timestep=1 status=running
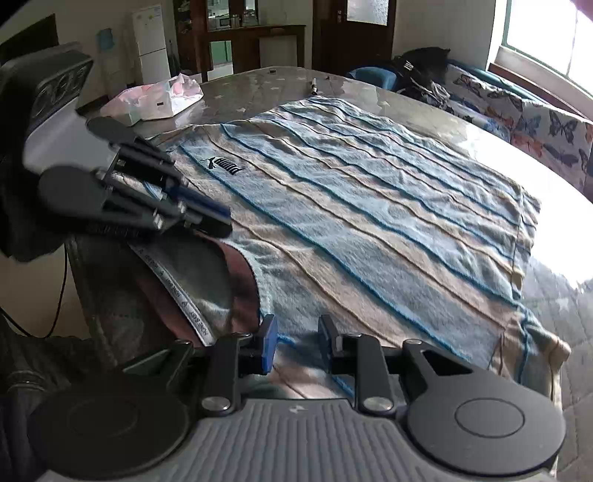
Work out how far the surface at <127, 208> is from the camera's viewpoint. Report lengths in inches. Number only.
5.5

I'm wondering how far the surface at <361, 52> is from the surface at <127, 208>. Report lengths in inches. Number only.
102.1

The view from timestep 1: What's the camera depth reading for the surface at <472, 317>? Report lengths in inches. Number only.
6.4

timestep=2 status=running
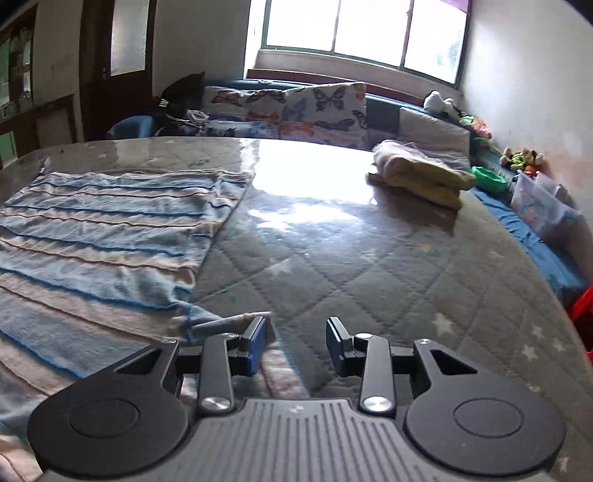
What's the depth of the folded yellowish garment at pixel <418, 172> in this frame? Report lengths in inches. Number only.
14.2

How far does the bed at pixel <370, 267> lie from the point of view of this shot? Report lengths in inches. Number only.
9.5

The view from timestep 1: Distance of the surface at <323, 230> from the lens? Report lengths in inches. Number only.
8.7

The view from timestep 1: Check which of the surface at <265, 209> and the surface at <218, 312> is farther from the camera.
surface at <265, 209>

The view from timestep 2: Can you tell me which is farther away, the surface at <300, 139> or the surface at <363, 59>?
surface at <363, 59>

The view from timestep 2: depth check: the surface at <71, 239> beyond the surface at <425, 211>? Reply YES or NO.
NO

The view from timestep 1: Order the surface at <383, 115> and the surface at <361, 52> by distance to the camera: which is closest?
surface at <383, 115>

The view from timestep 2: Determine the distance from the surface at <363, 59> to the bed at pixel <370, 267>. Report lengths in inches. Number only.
106.0

